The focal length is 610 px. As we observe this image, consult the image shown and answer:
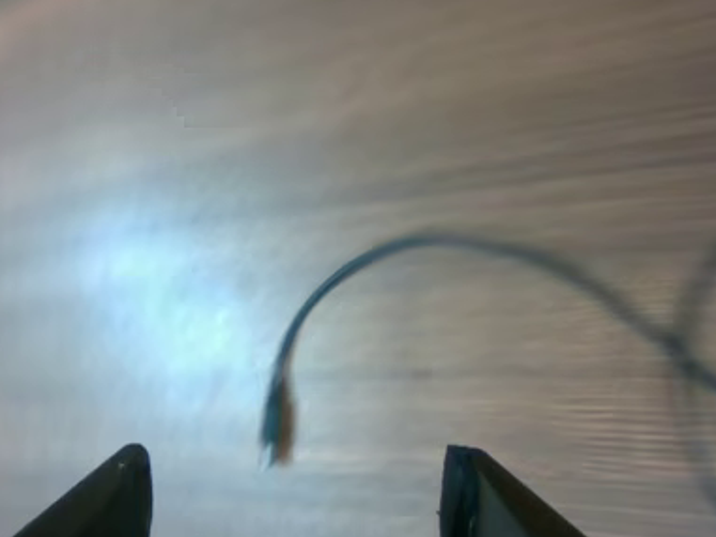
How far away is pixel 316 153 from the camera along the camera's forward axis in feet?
1.22

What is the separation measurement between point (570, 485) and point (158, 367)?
252mm

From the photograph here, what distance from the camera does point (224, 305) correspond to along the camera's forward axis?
0.38 metres

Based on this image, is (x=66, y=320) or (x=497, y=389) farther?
(x=66, y=320)

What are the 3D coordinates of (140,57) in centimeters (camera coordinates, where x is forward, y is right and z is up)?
(43.0, -16.0, 15.5)

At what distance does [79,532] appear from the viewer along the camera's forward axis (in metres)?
0.06

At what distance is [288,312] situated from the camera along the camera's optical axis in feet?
1.20

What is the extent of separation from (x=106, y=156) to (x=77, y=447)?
0.680 feet

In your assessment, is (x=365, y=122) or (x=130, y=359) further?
(x=130, y=359)

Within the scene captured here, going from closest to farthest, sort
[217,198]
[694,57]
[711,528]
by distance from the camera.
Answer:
[711,528] → [694,57] → [217,198]

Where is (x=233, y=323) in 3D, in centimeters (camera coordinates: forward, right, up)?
(37.7, -7.8, -3.4)

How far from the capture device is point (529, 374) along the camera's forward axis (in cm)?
31.6

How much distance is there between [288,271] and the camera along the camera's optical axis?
36.9 centimetres

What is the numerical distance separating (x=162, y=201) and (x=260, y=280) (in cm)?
9.6

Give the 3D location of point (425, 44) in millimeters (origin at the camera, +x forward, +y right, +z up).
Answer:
(355, 39, 131)

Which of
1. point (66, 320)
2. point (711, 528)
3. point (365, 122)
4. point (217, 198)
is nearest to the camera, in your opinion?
point (711, 528)

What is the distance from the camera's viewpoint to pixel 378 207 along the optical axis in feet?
1.16

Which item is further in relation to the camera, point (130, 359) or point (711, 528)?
point (130, 359)

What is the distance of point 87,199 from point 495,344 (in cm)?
30.4

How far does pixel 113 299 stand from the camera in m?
0.41

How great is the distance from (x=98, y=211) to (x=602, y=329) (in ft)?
1.10

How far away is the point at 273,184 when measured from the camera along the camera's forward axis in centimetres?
37.8

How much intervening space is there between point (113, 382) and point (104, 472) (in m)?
0.35
